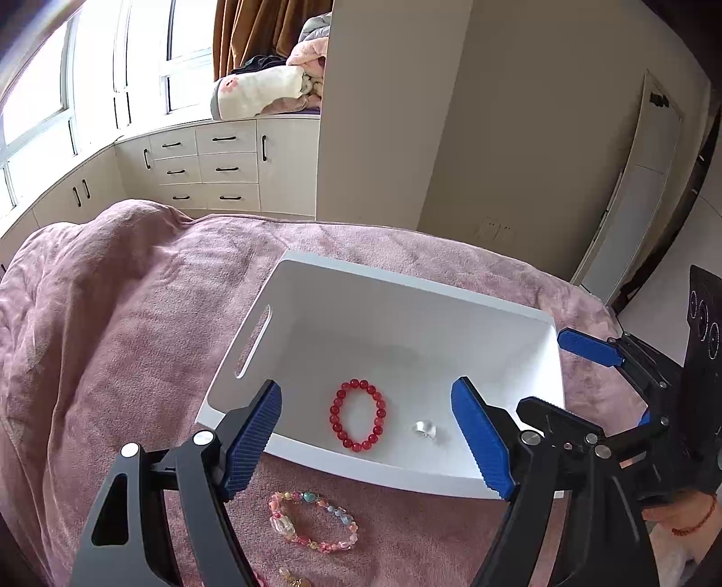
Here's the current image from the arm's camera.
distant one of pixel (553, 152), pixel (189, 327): pixel (553, 152)
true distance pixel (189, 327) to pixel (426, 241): 0.39 m
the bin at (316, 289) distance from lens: 0.28 m
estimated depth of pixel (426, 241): 0.45 m
